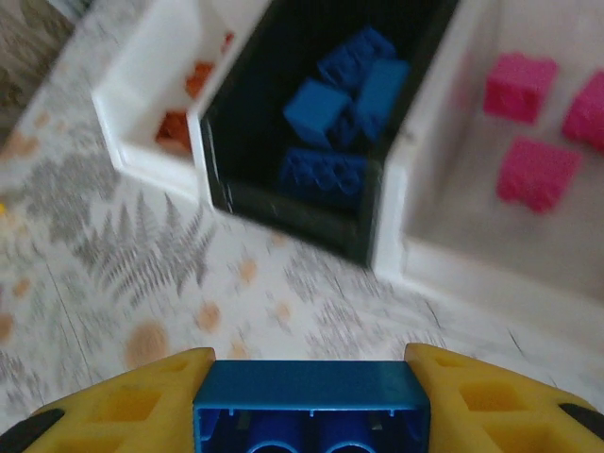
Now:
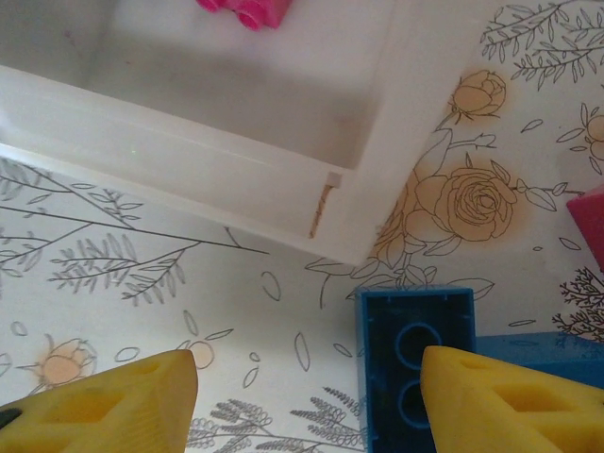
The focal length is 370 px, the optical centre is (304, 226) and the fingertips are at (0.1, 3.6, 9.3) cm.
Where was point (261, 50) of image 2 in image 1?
[539, 230]
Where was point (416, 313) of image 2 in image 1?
out of view
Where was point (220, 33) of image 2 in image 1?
[508, 216]
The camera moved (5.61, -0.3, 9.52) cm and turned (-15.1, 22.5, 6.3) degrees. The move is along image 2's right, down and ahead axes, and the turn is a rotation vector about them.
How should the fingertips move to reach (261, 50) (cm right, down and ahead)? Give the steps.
Match in image 1: (539, 230)
Lens distortion: small
Corrected for the turn = (539, 230) rotated by (15.1, -22.5, -6.3) degrees = (367, 120)
Disparity in x = 367 − 261 = 106 px
Pixels from centre = 367 − 304 = 63 px
Depth = (focal length × move right − pixels from centre × move ahead) ÷ disparity = (370 × 5.61 − 63 × 9.52) ÷ 106 = (2075.7 − 599.76) ÷ 106 = 1475.94 ÷ 106 = 13.9 cm
Right of the camera = (x − centre x) × depth ÷ focal length = (261 − 304) × 13.9 ÷ 370 = -1.6 cm
Down from the camera = (y − centre y) × depth ÷ focal length = (50 − 226) × 13.9 ÷ 370 = -6.6 cm
From the fingertips = (right, down, depth) − fingertips = (-1.6, -6.6, 13.9) − (0.1, 3.6, 9.3) = (-1.7, -10.2, 4.6) cm
If I closed now, would that point be between the fingertips? no
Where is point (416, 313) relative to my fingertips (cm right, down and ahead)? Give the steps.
Match in image 1: out of view, so can't triangulate
Estimated depth ≈ 10.4 cm
Right of the camera = (x − centre x) × depth ÷ focal length = (416 − 304) × 10.4 ÷ 370 = 3.1 cm
Down from the camera = (y − centre y) × depth ÷ focal length = (313 − 226) × 10.4 ÷ 370 = 2.4 cm
From the fingertips = (right, down, depth) − fingertips = (3.1, 2.4, 10.4) − (0.1, 3.6, 9.3) = (3.0, -1.2, 1.1) cm
If I closed now, would that point be between the fingertips? maybe
